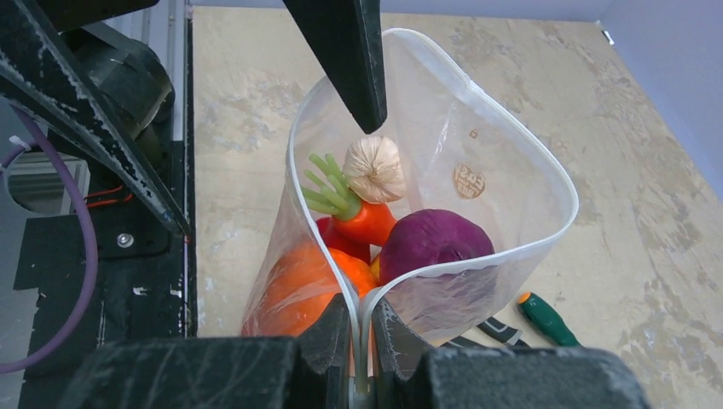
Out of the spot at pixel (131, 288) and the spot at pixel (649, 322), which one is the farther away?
Between the spot at pixel (131, 288) and the spot at pixel (649, 322), the more distant from the lens is the spot at pixel (649, 322).
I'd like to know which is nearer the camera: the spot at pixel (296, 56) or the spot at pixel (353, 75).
Of the spot at pixel (296, 56) and the spot at pixel (353, 75), the shallower in depth is the spot at pixel (353, 75).
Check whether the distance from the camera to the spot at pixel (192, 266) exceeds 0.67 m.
Nope.
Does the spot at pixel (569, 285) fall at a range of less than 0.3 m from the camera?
Nope.
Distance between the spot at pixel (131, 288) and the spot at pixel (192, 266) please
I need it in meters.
The Euclidean distance from the spot at pixel (131, 288) to the spot at pixel (192, 266) measures 0.052 m.
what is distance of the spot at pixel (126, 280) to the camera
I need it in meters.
Along the camera's viewing axis, the spot at pixel (126, 280) is 0.325 m out.
